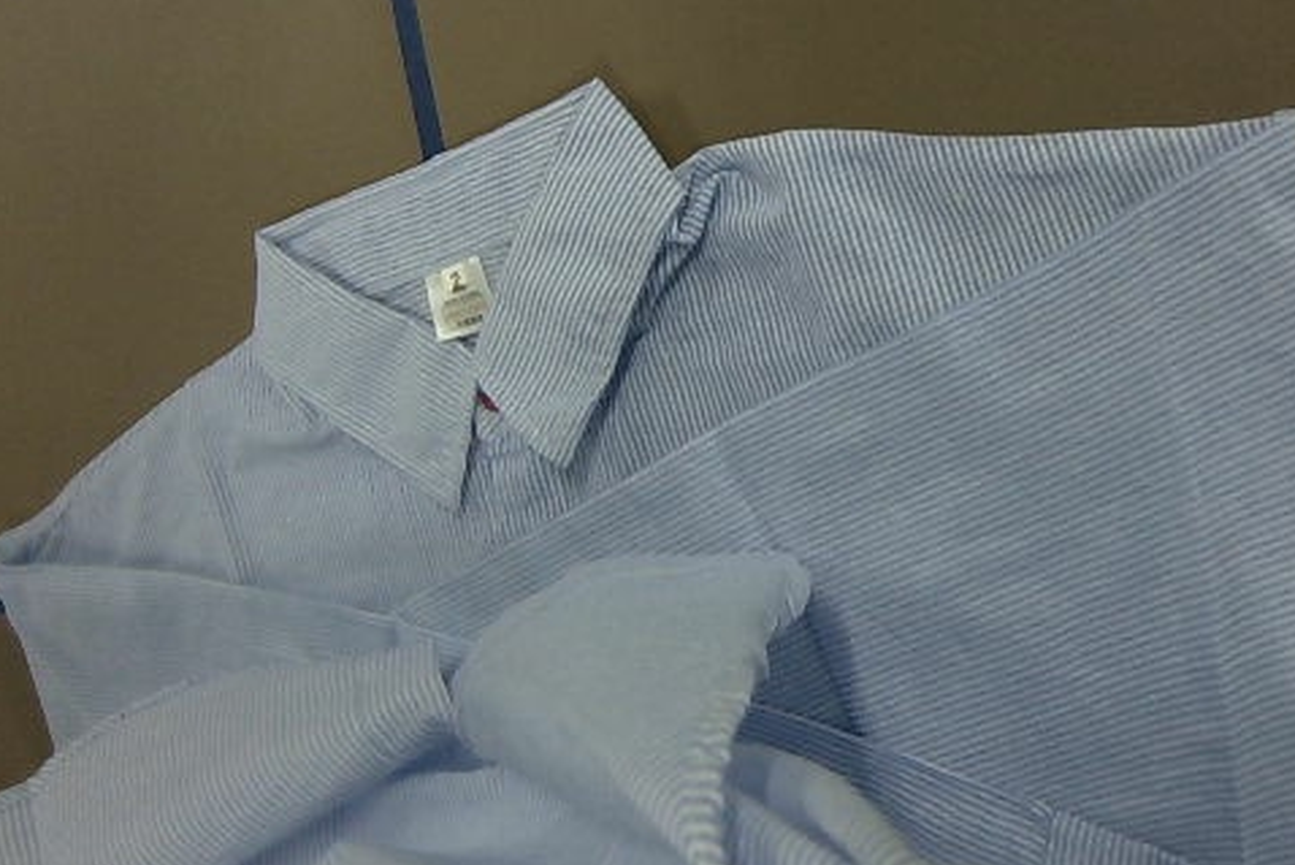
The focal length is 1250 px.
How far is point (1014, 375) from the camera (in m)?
0.356
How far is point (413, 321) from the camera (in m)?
0.440
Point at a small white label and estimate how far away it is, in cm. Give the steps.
Position in the image: (461, 286)
Endpoints: (452, 267), (467, 333)
Span in pixels = sqrt((467 - 452)^2 + (333 - 267)^2) = 68 px
True span ≈ 2.3 cm
Depth = focal length * true span / span in pixels = 1250 * 2.3 / 68 = 42.3 cm
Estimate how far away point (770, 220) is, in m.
0.380
